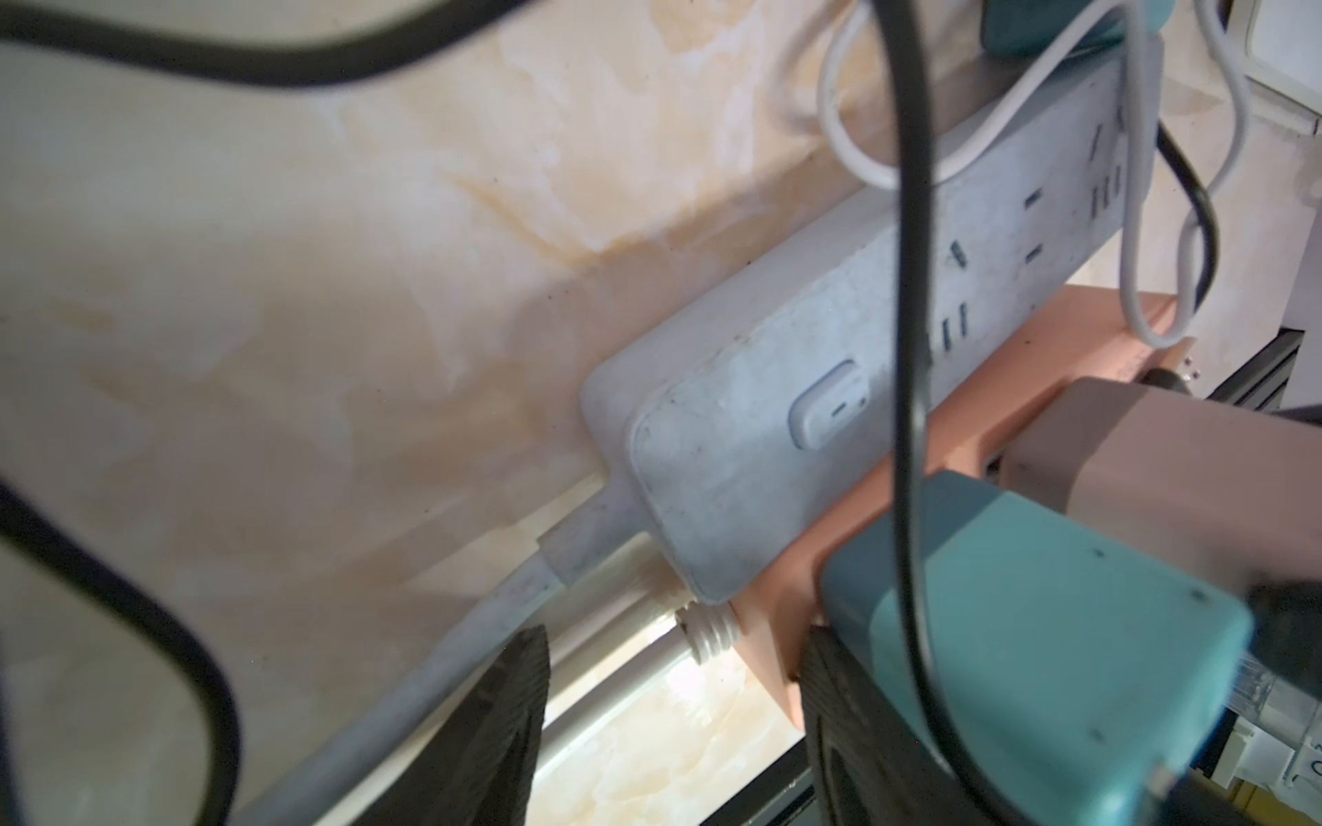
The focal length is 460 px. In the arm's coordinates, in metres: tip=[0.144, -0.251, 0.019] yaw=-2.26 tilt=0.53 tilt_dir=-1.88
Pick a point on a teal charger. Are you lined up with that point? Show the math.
Teal charger: pixel (1038, 643)
Spot straight below the gripper: (655, 649)
Offset right in the picture ≈ 0.038 m
Offset up in the picture ≈ 0.023 m
Picture right, in the arm's axes = (cos(yaw), sin(yaw)) = (cos(-2.26), sin(-2.26)) = (-0.636, -0.772)
Picture up, in the arm's axes = (-sin(yaw), cos(yaw)) = (0.772, -0.636)
Move = offset right × picture right + offset up × picture up = 0.038 × (-0.636, -0.772) + 0.023 × (0.772, -0.636) = (-0.006, -0.044) m
New position = tip + move = (0.144, -0.251) + (-0.006, -0.044) = (0.138, -0.295) m
Distance to move = √((-0.006)² + (-0.044)²) = 0.044 m
Lined up (within 0.02 m)? 0.044 ≥ 0.02, so no
